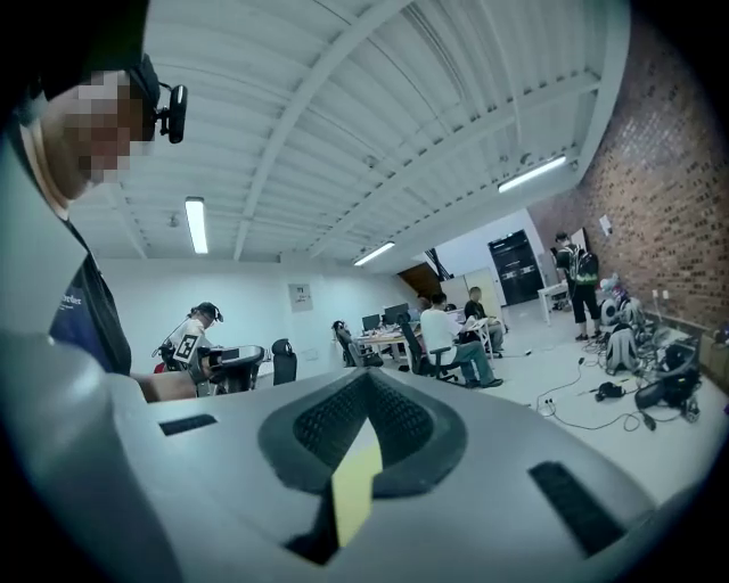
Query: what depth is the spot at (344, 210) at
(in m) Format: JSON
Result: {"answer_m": 2.80}
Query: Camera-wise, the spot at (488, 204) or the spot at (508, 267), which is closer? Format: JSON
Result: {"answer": "spot at (488, 204)"}
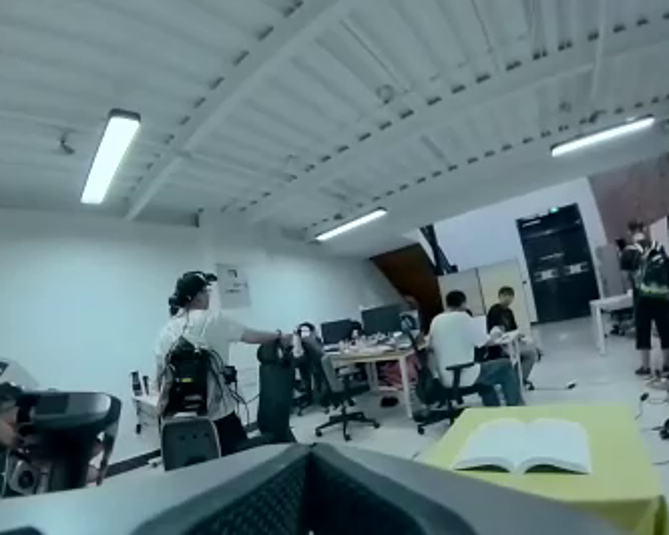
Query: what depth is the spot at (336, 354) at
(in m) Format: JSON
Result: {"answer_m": 3.85}
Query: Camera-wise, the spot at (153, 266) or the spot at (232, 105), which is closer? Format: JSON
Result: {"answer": "spot at (232, 105)"}
